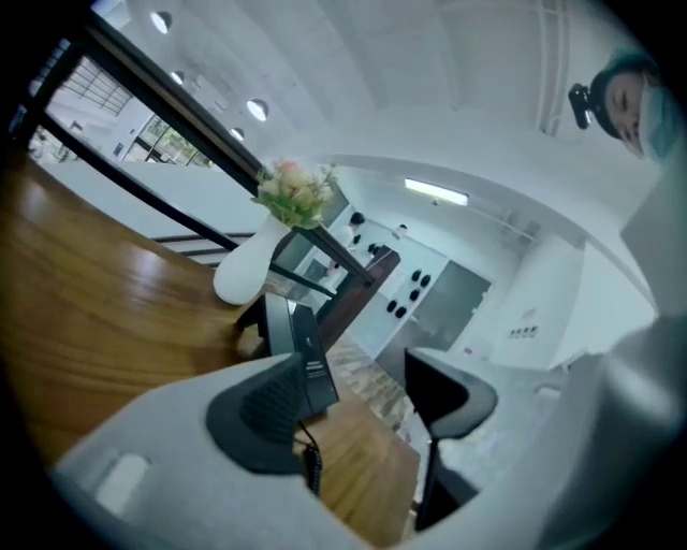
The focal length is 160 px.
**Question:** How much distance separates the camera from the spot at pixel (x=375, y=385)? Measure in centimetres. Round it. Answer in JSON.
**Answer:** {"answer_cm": 206}

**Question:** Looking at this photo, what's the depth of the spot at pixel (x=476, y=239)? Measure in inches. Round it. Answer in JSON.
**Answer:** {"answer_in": 112}

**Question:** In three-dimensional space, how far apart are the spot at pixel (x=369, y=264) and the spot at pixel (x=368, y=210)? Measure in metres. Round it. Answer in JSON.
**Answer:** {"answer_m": 3.61}

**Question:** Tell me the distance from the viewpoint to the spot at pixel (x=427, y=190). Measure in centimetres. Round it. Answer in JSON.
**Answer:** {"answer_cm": 271}

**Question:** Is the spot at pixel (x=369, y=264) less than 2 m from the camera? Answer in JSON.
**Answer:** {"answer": true}

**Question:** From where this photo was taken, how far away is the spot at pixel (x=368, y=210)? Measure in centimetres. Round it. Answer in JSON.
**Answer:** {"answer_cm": 441}

